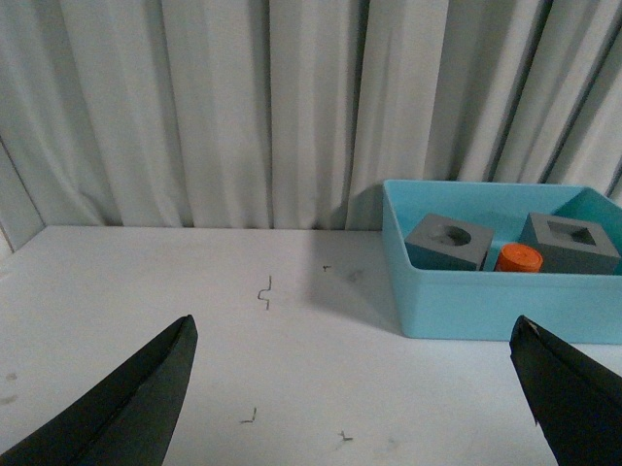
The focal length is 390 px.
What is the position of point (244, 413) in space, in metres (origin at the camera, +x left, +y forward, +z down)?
(0.063, 0.367, 0.166)

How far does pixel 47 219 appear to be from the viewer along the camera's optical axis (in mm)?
647

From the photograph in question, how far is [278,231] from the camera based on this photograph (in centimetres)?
65.4

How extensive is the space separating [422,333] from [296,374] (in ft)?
0.493

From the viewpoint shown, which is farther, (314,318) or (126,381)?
(314,318)

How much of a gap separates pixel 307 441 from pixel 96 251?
1.456 ft

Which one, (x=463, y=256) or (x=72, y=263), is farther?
(x=72, y=263)

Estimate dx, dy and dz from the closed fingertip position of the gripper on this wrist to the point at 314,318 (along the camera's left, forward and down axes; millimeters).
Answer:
(4, 376, 77)

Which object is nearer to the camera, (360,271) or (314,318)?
(314,318)

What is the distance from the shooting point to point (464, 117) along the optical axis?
1.852ft

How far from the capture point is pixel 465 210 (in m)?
0.608

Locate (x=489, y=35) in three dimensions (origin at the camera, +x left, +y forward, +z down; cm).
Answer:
(-23.3, 50.1, -26.5)

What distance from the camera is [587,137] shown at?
0.560 meters

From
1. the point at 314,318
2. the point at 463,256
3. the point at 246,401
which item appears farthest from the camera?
the point at 314,318

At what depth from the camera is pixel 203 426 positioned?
355 mm

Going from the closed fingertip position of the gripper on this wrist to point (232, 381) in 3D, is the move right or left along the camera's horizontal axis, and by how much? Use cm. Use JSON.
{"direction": "left", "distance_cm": 8.9}

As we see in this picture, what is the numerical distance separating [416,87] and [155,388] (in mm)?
524

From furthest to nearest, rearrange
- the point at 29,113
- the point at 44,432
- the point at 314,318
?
the point at 29,113, the point at 314,318, the point at 44,432

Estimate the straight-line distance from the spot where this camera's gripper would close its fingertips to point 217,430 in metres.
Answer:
0.308

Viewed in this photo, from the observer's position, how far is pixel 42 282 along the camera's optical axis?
1.742ft

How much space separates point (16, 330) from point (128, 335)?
137 millimetres

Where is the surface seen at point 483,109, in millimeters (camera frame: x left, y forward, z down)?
(-243, 542, -182)

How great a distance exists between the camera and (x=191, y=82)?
51.0cm

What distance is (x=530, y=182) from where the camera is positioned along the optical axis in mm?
603

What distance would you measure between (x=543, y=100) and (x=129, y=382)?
0.621 m

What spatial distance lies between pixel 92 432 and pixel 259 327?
0.409 meters

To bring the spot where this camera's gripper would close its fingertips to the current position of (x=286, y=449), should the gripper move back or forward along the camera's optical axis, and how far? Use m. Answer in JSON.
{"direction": "forward", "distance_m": 0.236}
